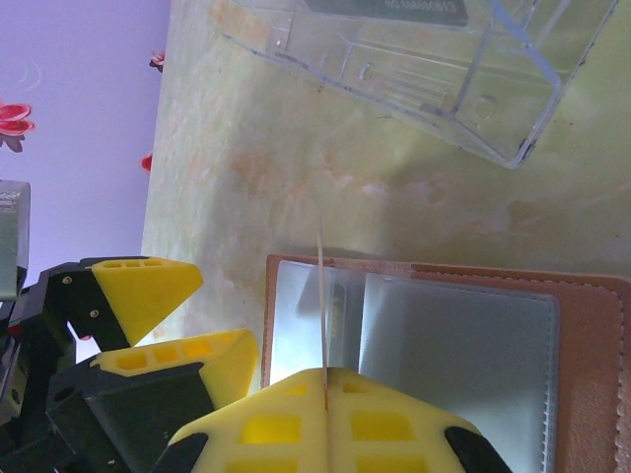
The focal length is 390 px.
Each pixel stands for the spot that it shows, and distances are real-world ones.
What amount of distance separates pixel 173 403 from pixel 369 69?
14.9 centimetres

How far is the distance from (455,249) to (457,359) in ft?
0.10

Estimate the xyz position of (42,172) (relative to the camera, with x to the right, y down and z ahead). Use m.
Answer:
(-0.425, -0.099, 0.586)

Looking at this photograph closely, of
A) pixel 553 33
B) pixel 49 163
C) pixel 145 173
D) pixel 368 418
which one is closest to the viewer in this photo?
pixel 368 418

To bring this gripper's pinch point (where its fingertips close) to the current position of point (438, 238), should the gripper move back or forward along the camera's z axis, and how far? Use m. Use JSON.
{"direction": "forward", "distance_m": 0.028}

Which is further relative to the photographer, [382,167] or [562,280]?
[382,167]

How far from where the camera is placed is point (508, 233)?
102 millimetres

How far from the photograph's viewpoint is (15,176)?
0.57m

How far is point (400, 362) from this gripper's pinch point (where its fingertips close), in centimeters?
3.7

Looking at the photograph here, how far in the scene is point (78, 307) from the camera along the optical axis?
0.22 metres

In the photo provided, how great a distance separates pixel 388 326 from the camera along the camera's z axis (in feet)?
0.42

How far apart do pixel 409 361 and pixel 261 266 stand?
12.8 cm

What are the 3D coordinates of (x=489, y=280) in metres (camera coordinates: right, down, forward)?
(0.045, 0.011, 0.100)

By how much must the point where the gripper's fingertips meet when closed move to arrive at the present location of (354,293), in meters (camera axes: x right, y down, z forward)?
(0.012, -0.015, 0.053)

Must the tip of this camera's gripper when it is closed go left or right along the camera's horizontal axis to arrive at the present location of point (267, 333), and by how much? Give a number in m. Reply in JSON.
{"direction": "left", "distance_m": 0.028}

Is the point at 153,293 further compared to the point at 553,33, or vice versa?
the point at 153,293

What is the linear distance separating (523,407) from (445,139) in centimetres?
7.9

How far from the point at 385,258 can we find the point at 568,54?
0.08 meters

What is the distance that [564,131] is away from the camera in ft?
0.30

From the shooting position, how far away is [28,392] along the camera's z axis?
0.15 meters

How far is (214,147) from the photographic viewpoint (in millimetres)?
327

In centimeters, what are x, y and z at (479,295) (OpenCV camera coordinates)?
(4.2, 1.5, 10.1)

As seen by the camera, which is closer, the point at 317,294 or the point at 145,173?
the point at 317,294

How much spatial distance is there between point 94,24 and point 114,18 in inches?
1.32

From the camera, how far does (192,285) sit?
0.831 ft

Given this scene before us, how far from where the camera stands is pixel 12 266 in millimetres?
141

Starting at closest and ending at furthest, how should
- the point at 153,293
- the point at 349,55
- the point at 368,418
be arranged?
the point at 368,418 < the point at 349,55 < the point at 153,293
